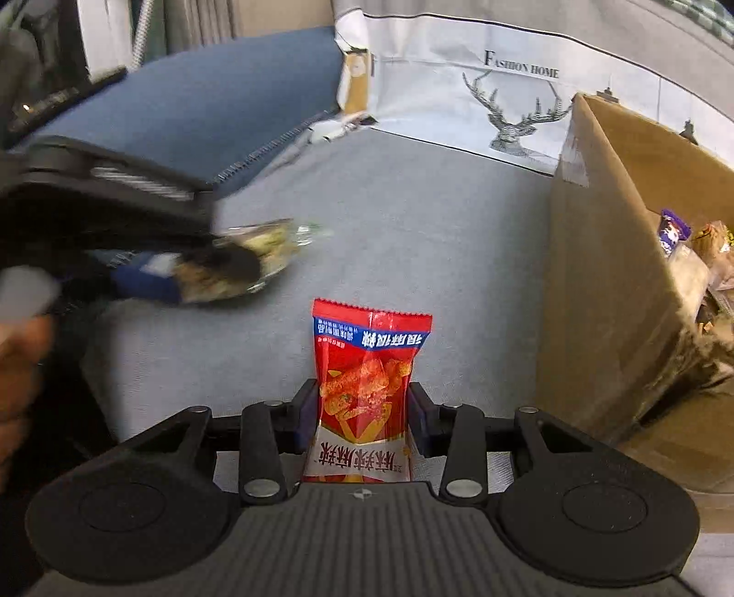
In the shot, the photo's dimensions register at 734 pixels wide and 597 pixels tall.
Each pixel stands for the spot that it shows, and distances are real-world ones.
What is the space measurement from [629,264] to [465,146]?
1.278ft

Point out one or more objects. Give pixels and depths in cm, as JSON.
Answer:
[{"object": "red snack packet", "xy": [369, 368], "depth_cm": 13.1}, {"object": "brown cardboard box", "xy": [610, 285], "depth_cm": 11.2}]

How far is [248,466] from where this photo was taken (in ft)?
0.21

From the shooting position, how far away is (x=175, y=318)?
8.84 inches

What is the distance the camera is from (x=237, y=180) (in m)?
0.33

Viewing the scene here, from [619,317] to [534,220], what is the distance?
0.25m

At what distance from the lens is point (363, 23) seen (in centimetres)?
41.2

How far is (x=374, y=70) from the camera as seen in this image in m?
0.50

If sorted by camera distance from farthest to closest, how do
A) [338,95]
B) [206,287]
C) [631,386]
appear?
[338,95] > [206,287] > [631,386]

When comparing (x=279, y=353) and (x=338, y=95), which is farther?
(x=338, y=95)

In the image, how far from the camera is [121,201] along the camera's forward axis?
7.6cm

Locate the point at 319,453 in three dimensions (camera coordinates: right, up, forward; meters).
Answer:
(-0.017, -0.055, 0.122)

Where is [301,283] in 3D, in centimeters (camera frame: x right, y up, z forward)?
(-4.7, 1.8, 25.3)

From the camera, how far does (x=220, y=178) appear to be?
0.30m

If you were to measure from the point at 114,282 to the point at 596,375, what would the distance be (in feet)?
0.83

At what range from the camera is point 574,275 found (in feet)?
0.56

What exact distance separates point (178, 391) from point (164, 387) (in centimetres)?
1.2

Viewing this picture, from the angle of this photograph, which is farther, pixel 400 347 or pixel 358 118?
pixel 358 118
